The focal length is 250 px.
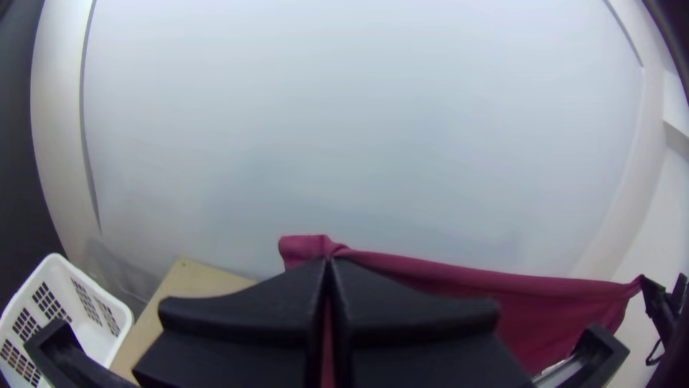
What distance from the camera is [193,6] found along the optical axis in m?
0.308

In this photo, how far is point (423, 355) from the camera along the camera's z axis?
1.44 inches

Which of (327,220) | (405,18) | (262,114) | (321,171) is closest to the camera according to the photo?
(405,18)

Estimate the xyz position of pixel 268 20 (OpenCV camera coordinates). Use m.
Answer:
(-0.100, -0.304, 0.335)

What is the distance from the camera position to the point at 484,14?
11.64 inches

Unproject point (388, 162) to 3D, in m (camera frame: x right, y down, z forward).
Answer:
(0.118, -0.070, 0.462)

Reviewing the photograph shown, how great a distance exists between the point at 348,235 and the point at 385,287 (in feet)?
1.585

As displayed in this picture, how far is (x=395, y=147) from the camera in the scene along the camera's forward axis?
1.468ft

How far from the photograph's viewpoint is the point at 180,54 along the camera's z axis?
14.12 inches

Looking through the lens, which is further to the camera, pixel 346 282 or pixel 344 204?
pixel 344 204

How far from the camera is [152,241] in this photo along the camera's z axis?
22.65 inches

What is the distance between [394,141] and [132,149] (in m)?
0.600

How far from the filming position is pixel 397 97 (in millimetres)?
401

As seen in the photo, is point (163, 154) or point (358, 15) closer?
point (358, 15)

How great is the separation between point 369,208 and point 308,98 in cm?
25.2

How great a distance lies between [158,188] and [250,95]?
1.081 ft

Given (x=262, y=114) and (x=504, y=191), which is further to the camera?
(x=504, y=191)

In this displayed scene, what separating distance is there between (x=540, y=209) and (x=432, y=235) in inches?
13.89

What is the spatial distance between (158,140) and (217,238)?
10.78 inches

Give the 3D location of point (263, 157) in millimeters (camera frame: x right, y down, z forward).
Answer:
(-123, -79, 465)

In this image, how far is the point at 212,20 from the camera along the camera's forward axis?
1.077ft

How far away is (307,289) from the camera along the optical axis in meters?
0.063

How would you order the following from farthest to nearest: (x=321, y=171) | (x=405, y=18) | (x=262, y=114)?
(x=321, y=171) → (x=262, y=114) → (x=405, y=18)
